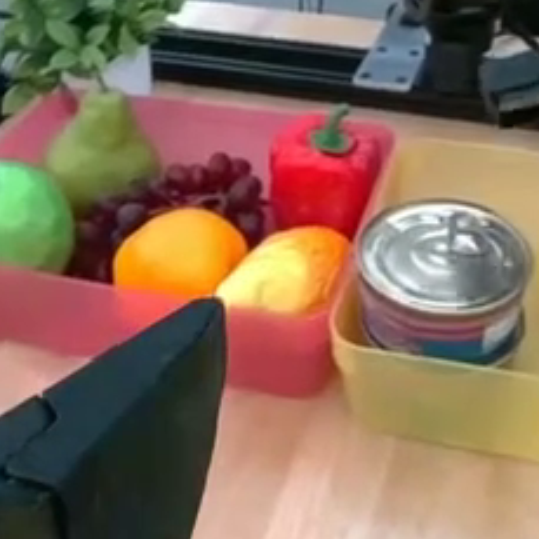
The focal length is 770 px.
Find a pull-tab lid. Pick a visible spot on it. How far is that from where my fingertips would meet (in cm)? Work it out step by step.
Where the fingertips would meet: at (421, 323), depth: about 11.0 cm
Pull-tab lid: at (441, 250), depth: about 37.0 cm
Forward = object depth - fingertip depth = 37.0 - 11.0 = 26.0 cm
Right of the fingertips: about 3.4 cm
Down from the fingertips: about 1.0 cm
Distance = sqrt(forward^2 + right^2 + down^2) = sqrt(26.0^2 + 3.4^2 + 1.0^2) = 26.2 cm
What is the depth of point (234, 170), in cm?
51.8
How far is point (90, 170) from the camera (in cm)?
48.5
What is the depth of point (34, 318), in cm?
41.5
